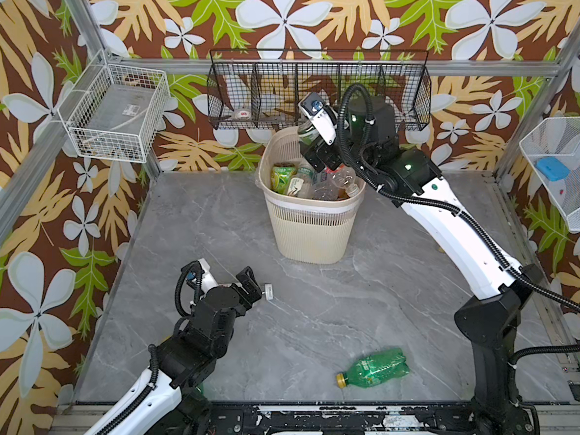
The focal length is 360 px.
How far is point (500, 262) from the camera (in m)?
0.497
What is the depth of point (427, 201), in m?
0.514
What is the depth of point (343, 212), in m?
0.805
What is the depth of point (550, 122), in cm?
101.5
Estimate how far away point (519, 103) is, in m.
1.049
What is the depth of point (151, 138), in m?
0.860
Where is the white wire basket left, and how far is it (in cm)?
(115, 111), 87.0 cm
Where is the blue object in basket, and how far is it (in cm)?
(551, 167), 87.4 cm
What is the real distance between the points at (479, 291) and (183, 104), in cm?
92.1
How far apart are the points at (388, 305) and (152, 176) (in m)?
0.887
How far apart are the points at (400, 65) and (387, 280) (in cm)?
57.0
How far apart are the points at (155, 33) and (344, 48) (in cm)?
47.2
